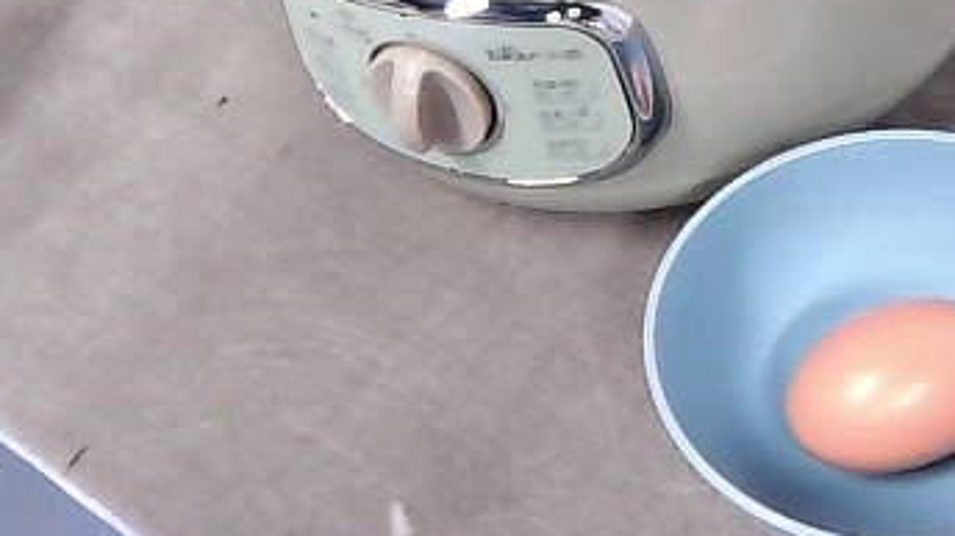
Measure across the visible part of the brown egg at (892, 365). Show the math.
Physical size ≈ 4.3 cm
Opposite edges: (870, 310), (931, 462)
Size in pixels = √((931 - 870)² + (462 - 310)²) = 164 px
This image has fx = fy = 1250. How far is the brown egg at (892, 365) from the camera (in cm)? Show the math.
Depth = focal length × physical size / size in pixels = 1250 × 4.3 / 164 = 32.8 cm
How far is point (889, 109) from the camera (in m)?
0.38
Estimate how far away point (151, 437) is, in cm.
43.3
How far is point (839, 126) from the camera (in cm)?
36.8
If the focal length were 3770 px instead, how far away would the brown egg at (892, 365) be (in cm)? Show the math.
Depth = focal length × physical size / size in pixels = 3770 × 4.3 / 164 = 98.8 cm
